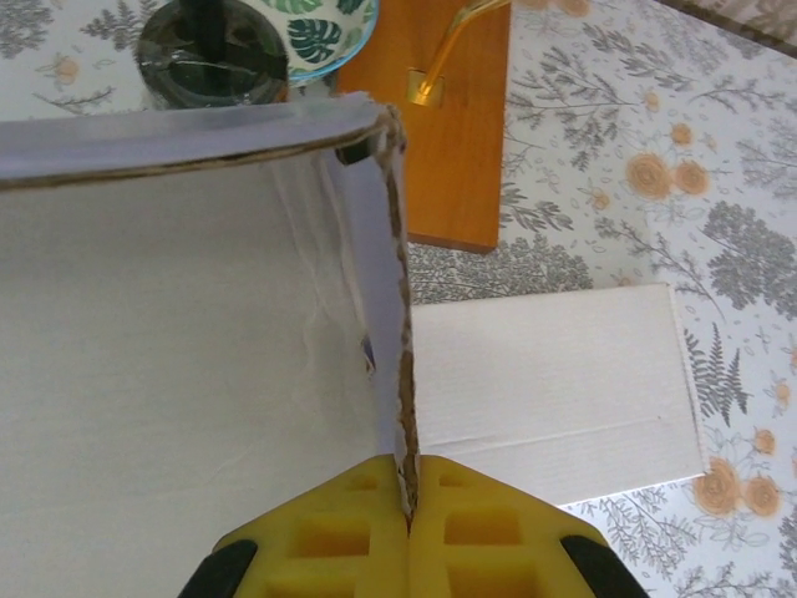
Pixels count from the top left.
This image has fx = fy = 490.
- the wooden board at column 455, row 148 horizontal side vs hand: Right.
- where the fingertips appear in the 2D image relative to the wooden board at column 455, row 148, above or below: Below.
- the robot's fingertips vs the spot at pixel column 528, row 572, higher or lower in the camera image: Higher.
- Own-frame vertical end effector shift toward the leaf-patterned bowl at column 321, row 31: Up.
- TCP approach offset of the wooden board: 0.27 m.
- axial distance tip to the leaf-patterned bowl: 0.31 m.
